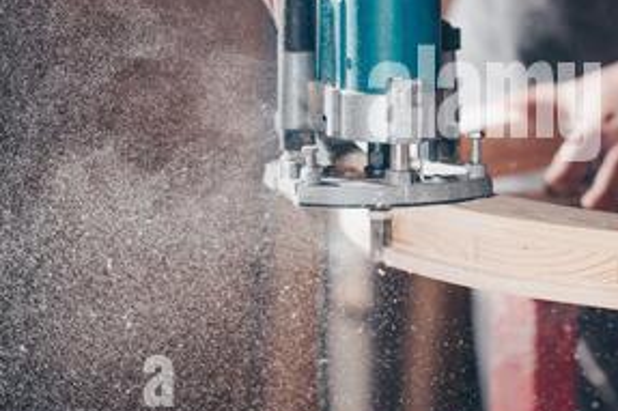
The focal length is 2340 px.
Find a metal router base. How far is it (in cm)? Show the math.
Position in the image: (380, 190)
Opposite edges: (265, 181), (492, 190)
Size in pixels = √((492 − 265)² + (190 − 181)²) = 227 px
True size ≈ 16.8 cm
Distance = focal length × true size ÷ size in pixels = 2340 × 16.8 ÷ 227 = 173.2 cm
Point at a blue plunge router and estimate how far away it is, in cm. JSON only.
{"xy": [371, 74], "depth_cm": 172.4}
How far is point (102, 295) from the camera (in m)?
2.075
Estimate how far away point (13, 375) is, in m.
2.091
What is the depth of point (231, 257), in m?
2.097
